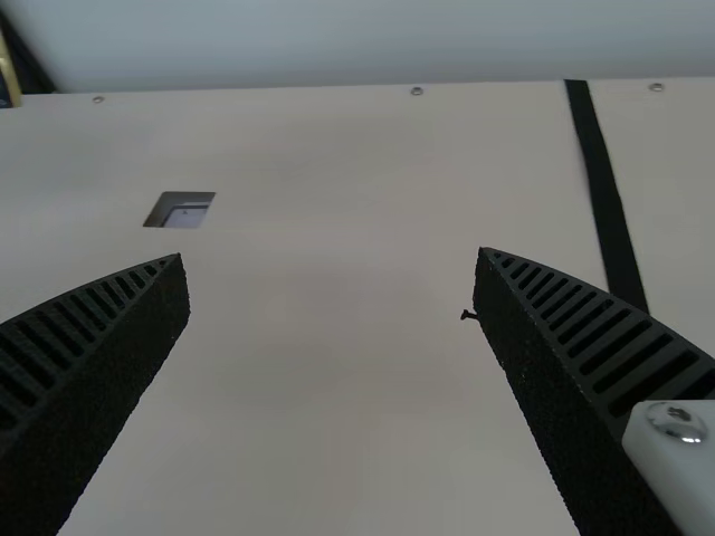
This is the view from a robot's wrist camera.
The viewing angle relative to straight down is 38°.
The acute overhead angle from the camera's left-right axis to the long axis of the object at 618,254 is 80°.
